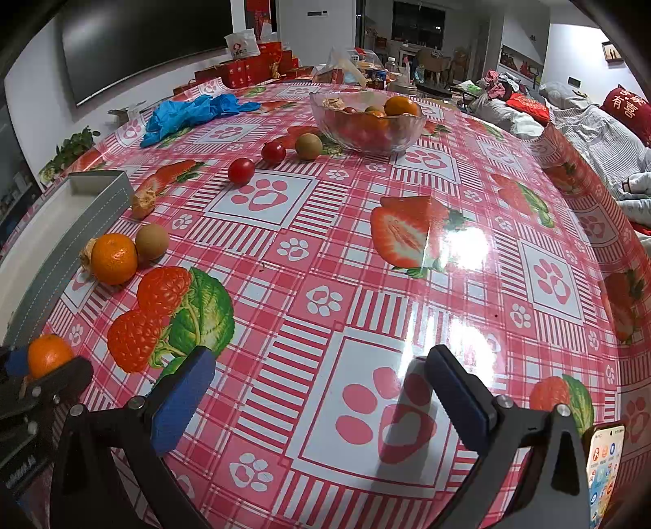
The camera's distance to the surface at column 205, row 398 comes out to 10 cm.
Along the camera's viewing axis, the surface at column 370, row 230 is 16 cm out.
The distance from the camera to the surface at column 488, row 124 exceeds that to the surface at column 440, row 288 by 22 cm.
